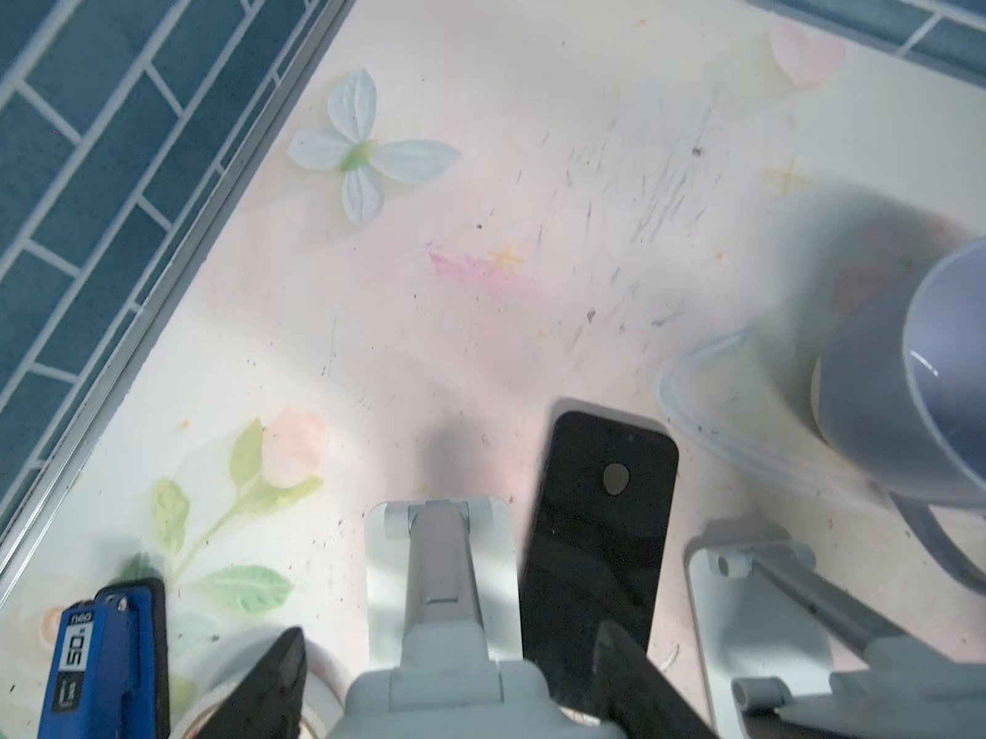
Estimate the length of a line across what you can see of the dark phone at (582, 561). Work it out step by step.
True size ≈ 7.4 cm
Opposite edges: (527, 552), (659, 575)
Size in the image = sqrt((659 - 527)^2 + (575 - 552)^2) = 134 px
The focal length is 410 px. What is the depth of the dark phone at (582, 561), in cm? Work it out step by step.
Distance from the camera = focal length * true size / size in the image = 410 * 7.4 / 134 = 22.6 cm
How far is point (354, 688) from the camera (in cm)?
8.1
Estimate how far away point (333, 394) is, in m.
0.264
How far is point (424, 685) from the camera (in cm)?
8.0
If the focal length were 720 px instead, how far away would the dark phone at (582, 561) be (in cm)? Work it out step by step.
Distance from the camera = focal length * true size / size in the image = 720 * 7.4 / 134 = 39.8 cm
